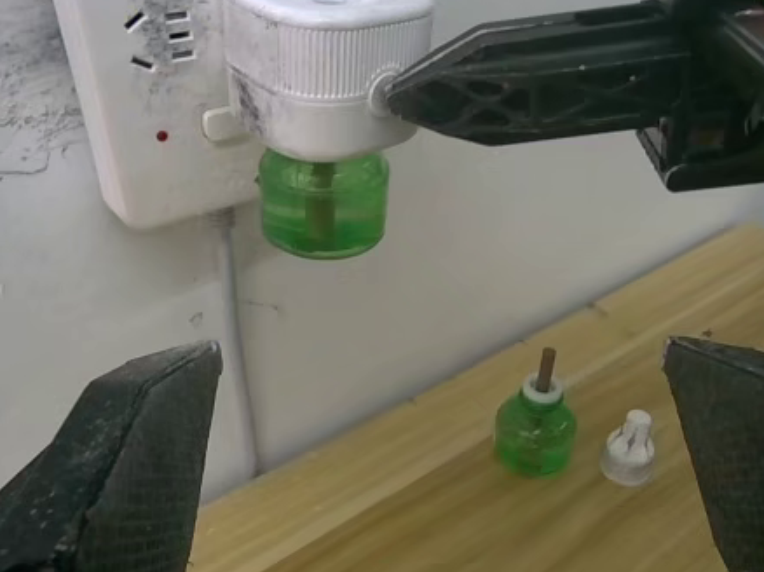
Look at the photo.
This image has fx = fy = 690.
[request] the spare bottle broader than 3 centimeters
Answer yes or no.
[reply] Yes.
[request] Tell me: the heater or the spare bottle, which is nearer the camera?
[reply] heater
